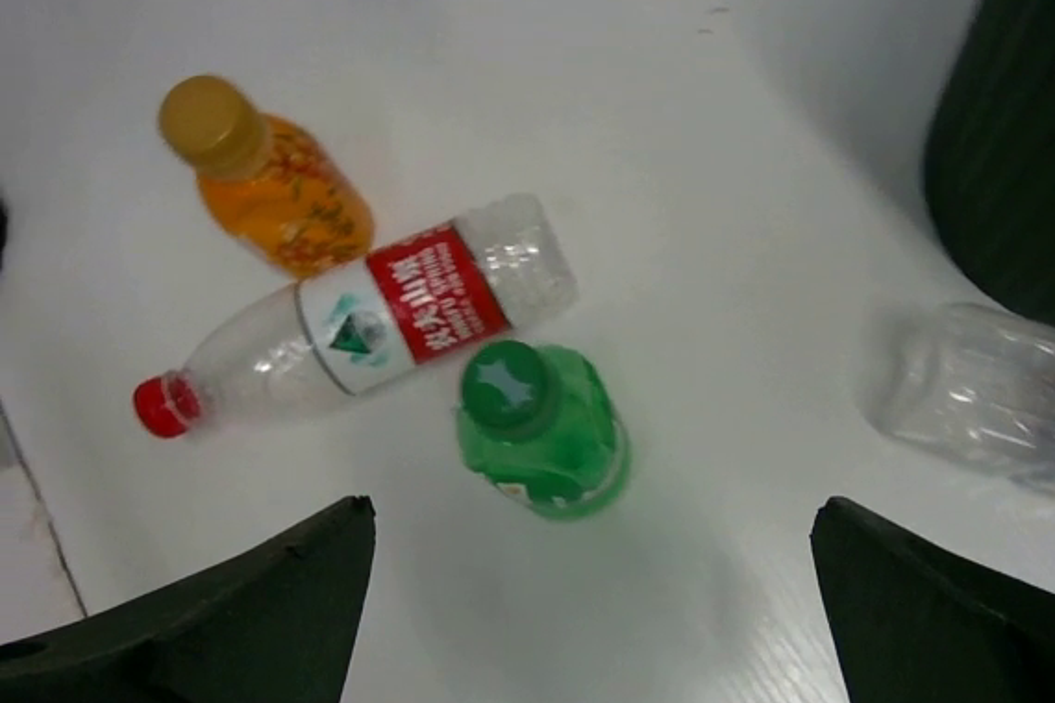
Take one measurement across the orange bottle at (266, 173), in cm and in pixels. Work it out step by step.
True span ≈ 6.2 cm
Edges: (218, 222), (307, 133)
Apparent span = √((307 − 218)² + (222 − 133)²) = 126 px
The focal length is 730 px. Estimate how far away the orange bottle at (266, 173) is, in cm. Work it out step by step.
Depth = focal length × true span / apparent span = 730 × 6.2 / 126 = 35.9 cm
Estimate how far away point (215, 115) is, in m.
0.311
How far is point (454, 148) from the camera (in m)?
0.430
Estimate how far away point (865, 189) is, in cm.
39.7
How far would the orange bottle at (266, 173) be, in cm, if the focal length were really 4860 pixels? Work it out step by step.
Depth = focal length × true span / apparent span = 4860 × 6.2 / 126 = 239.1 cm
